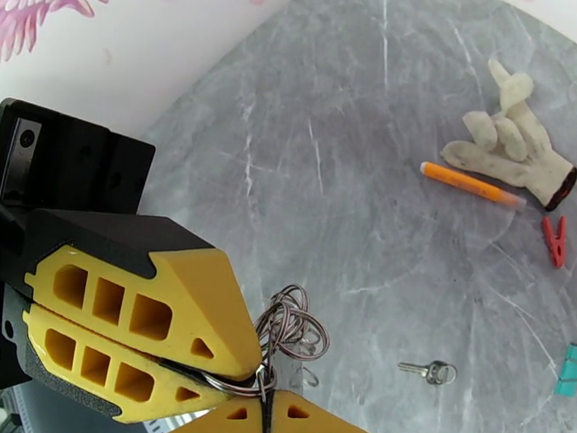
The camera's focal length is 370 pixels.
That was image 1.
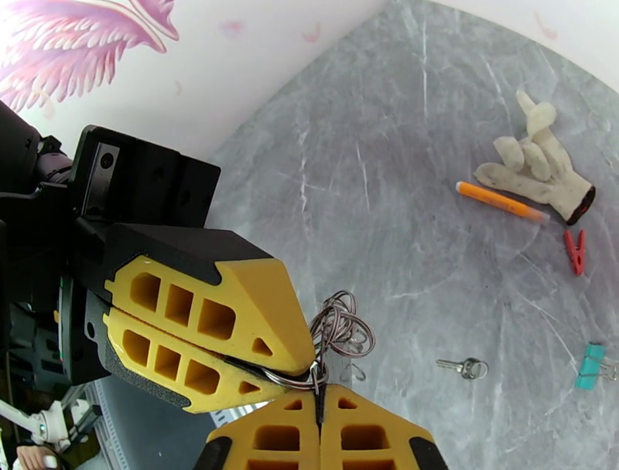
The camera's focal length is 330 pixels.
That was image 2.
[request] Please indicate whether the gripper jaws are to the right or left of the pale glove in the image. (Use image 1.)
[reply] left
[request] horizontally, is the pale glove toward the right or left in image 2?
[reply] right
